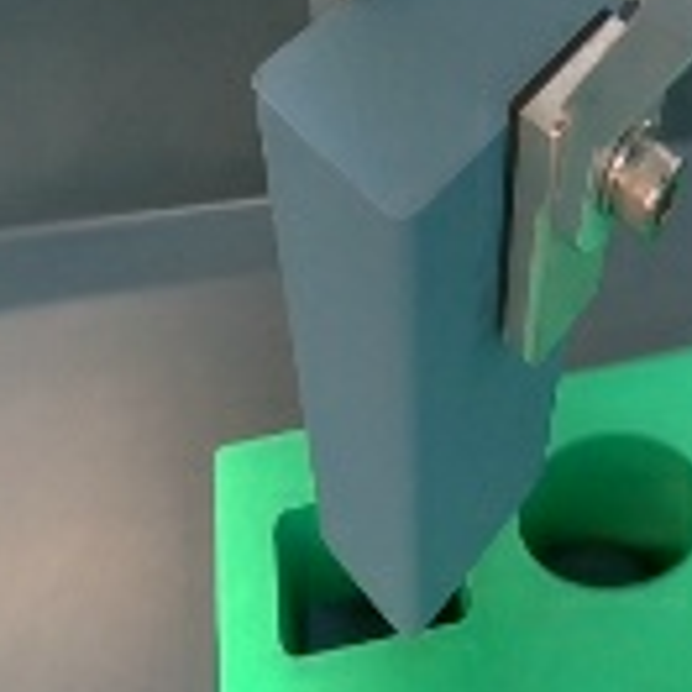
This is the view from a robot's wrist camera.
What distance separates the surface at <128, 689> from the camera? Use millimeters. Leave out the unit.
270

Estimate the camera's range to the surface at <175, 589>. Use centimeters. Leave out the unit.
28.6

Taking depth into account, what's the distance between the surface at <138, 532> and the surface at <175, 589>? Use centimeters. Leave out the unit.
2.4

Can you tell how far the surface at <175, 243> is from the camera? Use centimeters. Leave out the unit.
36.5

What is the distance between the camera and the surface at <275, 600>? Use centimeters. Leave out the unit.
22.7

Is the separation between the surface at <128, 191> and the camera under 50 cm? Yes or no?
yes

